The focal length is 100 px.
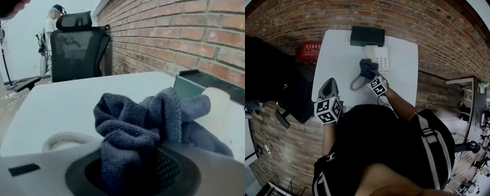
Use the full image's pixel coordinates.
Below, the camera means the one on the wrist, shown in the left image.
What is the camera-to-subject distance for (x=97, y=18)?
1996 mm

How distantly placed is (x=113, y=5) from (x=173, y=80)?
127.5cm

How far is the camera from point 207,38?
0.27 m

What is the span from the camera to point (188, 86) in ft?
0.84

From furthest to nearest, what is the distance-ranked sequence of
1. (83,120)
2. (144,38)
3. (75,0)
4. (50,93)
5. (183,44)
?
(75,0) > (144,38) > (183,44) > (50,93) > (83,120)

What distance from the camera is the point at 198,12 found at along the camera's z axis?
25.8 cm

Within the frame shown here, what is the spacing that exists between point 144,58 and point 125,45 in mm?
350

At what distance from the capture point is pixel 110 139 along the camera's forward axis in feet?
0.25

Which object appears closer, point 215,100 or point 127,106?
point 127,106

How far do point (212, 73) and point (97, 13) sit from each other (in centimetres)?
242.4

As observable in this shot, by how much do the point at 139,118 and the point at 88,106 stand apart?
0.713ft

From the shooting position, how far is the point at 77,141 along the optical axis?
0.17 m

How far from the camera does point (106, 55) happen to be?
162.9 centimetres

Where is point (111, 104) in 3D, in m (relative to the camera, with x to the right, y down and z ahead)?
(-0.010, 0.006, 0.099)

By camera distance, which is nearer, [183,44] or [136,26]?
[183,44]

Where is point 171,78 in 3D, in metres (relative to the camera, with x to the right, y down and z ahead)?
(0.238, -0.091, 0.463)

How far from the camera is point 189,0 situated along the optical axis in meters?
0.27
